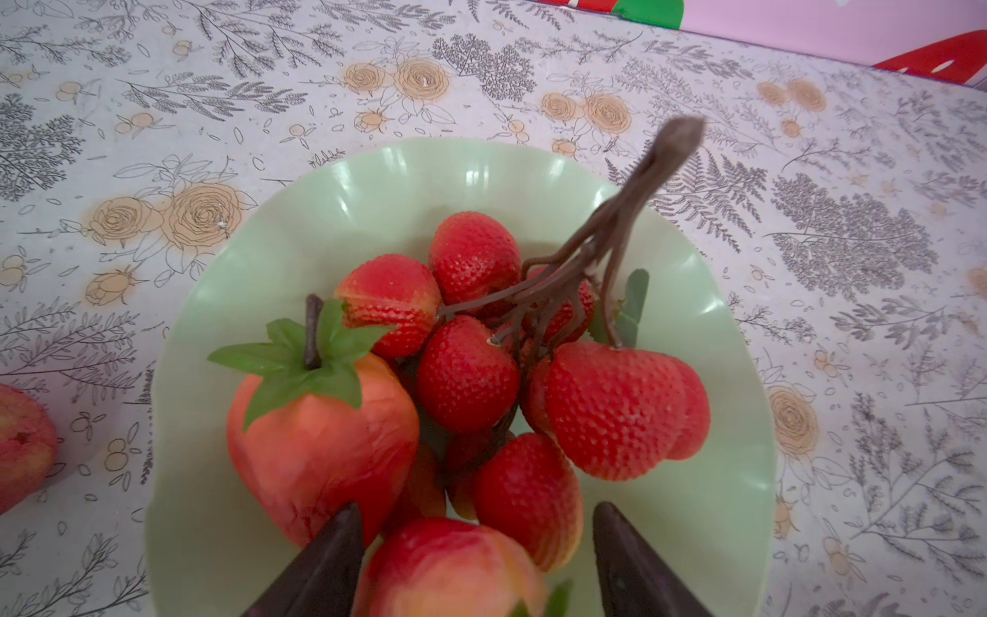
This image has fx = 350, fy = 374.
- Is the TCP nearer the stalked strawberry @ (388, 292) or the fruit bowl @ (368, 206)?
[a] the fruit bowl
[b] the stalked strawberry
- [b] the stalked strawberry
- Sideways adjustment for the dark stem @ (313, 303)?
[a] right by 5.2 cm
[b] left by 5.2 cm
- [b] left by 5.2 cm
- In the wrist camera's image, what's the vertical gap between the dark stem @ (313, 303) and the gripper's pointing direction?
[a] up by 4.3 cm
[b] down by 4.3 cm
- [a] up by 4.3 cm
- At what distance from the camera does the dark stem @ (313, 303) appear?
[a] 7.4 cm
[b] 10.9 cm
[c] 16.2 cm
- [b] 10.9 cm
